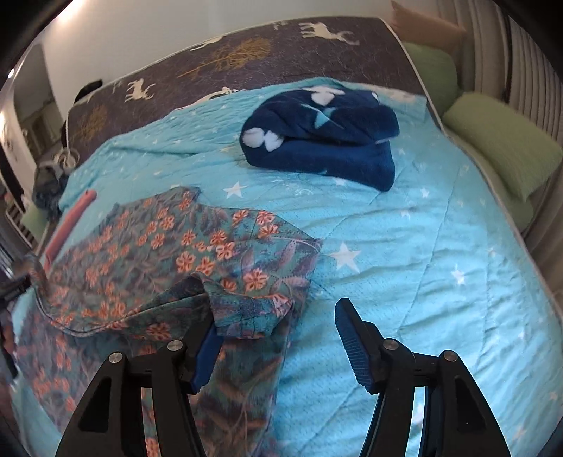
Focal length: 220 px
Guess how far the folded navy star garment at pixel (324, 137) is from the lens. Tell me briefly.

Close to 24 cm.

